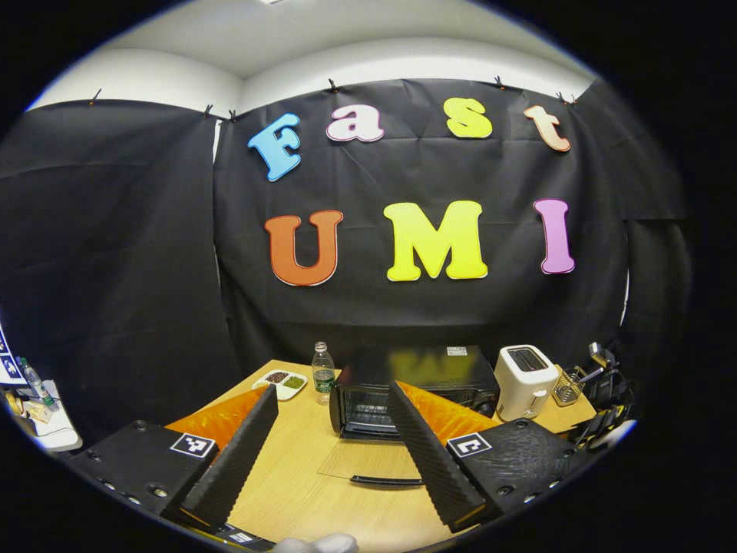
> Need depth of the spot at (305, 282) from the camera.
Approximately 84.1 cm
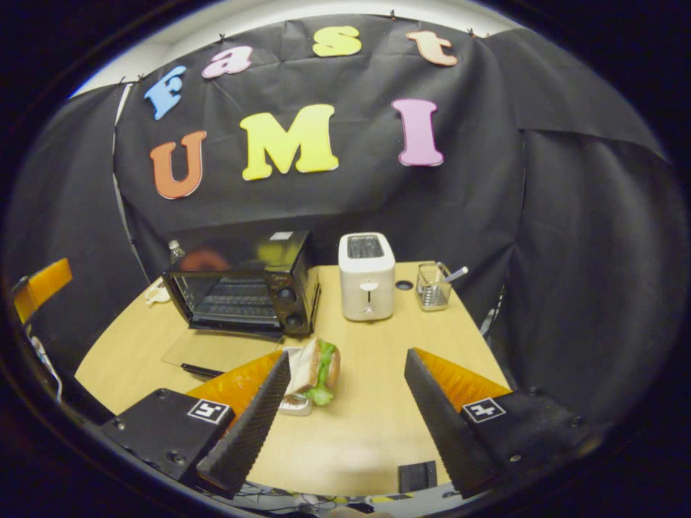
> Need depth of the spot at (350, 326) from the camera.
Approximately 52.8 cm
